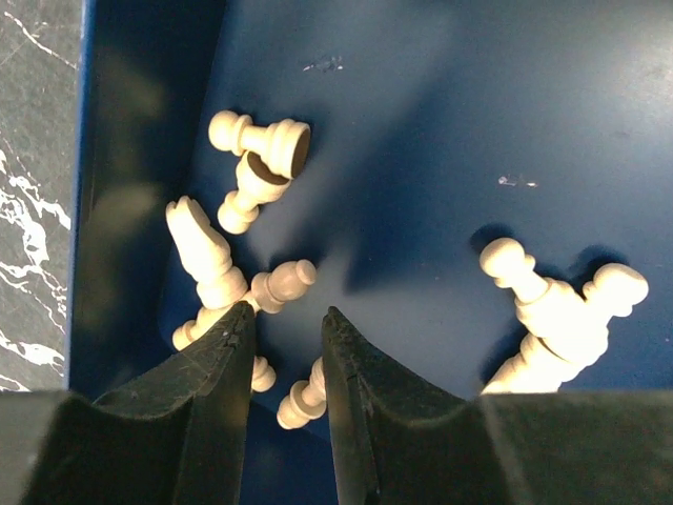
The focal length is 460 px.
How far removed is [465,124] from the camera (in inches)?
4.72

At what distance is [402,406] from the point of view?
69mm

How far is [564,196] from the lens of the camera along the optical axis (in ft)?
0.401

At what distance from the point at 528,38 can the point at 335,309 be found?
8.2 cm

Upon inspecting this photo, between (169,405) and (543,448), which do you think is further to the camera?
(169,405)

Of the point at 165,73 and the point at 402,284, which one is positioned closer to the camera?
the point at 165,73

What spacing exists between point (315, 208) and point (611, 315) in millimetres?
85

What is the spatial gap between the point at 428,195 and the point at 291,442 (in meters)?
0.120

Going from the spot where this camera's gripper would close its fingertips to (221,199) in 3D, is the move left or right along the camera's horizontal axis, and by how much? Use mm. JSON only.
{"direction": "left", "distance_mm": 22}

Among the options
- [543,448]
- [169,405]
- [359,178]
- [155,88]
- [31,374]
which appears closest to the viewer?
[543,448]

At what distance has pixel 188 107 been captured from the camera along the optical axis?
0.126 m

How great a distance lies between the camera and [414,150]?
0.126 meters

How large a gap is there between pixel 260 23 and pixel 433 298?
0.312 feet

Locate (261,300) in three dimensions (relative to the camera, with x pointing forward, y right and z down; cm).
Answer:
(15.0, -2.5, 1.6)

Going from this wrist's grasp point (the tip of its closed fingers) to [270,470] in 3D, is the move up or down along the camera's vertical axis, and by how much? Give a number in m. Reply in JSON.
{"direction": "down", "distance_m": 0.067}

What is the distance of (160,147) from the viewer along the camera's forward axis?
0.119 meters

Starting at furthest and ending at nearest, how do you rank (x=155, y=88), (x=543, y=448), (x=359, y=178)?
1. (x=359, y=178)
2. (x=155, y=88)
3. (x=543, y=448)

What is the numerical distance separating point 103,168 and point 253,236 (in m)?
0.064

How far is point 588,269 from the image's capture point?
130 mm

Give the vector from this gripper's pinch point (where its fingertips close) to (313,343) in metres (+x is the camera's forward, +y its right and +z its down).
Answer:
(0.022, 0.008, 0.015)

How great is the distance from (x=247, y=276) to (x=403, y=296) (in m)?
0.055

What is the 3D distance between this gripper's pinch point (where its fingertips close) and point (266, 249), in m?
0.023

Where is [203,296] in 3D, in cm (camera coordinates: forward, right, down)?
(15.4, -4.6, 1.5)

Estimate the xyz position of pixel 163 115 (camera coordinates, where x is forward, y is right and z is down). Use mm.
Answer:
(113, -44, -35)

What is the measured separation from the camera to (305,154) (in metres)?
0.132

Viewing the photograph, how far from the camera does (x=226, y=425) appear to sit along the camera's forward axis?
0.085 m
